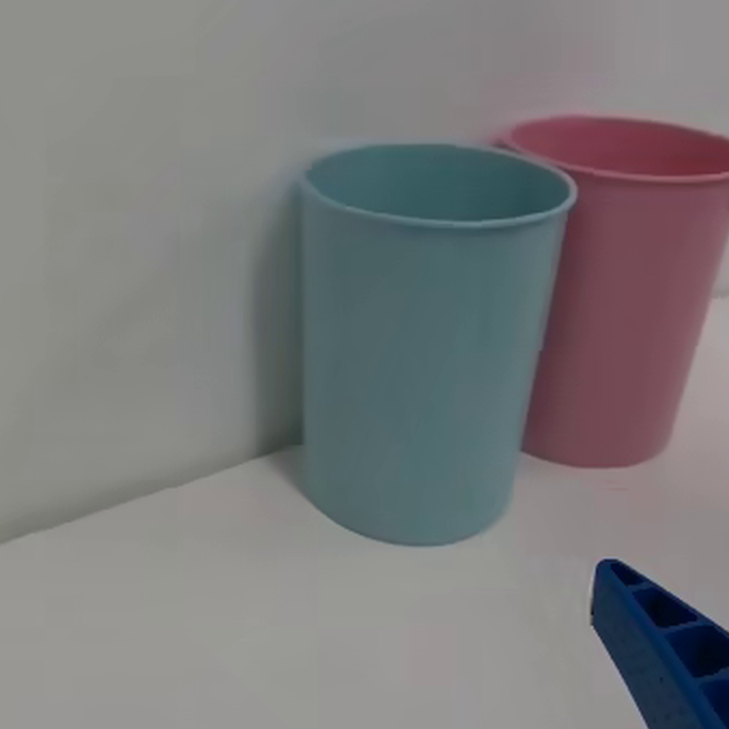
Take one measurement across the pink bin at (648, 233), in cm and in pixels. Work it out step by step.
Actual size ≈ 26.3 cm
Opposite edges: (627, 121), (627, 463)
Apparent size = 463 − 121 = 342 px
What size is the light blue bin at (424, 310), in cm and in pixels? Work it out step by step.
Actual size ≈ 26.7 cm
Opposite edges: (438, 145), (438, 542)
Apparent size = 542 − 145 = 397 px
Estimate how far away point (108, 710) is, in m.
0.44
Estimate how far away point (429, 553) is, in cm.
54.5
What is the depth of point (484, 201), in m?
0.57
